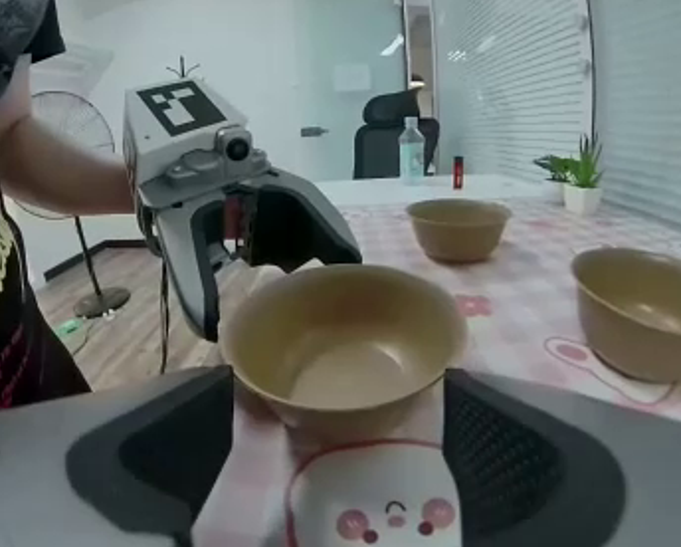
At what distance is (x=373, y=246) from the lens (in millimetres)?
367

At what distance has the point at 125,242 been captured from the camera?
299.6 cm

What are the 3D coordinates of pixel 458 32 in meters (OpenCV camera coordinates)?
(0.528, -1.031, 1.002)

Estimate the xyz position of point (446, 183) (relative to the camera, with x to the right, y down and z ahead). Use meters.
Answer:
(0.289, -0.239, 0.758)

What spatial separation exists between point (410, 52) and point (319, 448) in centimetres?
268.6

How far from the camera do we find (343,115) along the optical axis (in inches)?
86.75

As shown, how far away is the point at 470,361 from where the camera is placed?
17.8 centimetres

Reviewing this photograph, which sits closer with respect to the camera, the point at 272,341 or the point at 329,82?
the point at 272,341

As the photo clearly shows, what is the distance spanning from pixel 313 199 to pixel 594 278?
22.1cm

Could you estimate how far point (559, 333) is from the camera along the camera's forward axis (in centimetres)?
18.6

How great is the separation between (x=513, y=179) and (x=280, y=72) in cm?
212.9

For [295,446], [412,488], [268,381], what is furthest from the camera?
[268,381]

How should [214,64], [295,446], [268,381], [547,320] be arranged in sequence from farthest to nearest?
[214,64]
[547,320]
[268,381]
[295,446]

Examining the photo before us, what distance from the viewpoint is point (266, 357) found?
156 mm

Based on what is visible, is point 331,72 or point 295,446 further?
point 331,72

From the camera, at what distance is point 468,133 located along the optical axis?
1.119 meters

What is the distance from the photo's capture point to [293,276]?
167 millimetres

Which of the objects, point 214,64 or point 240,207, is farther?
point 214,64

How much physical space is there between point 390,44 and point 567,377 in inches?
104.29

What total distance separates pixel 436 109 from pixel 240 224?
158.7 centimetres

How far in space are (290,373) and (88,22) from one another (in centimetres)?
401.2

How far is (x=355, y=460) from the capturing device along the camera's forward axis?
0.129 metres

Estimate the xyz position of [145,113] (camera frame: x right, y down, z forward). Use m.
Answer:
(-0.134, -0.105, 0.163)
